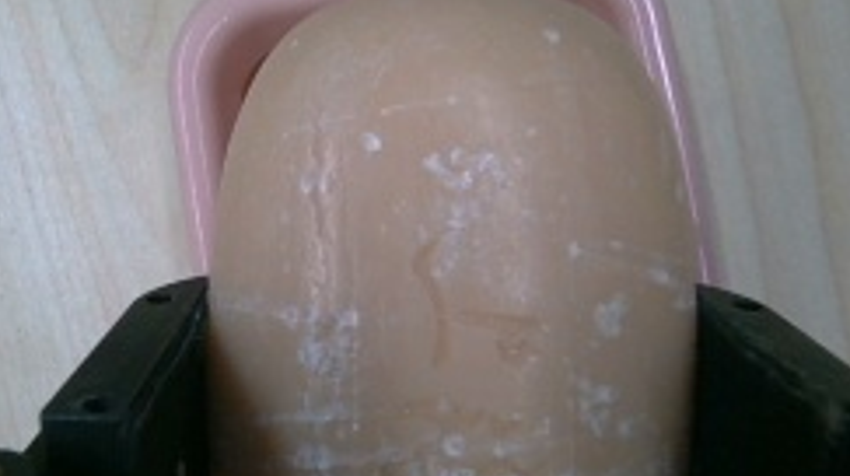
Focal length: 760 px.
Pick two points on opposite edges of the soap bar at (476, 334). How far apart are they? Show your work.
Actual size: about 4.9 cm
Edge pixels: (211, 334), (694, 334)
Size in the image = 694 - 211 = 483 px
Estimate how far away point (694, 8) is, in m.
0.160
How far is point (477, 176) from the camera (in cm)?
6.9
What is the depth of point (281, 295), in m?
0.073
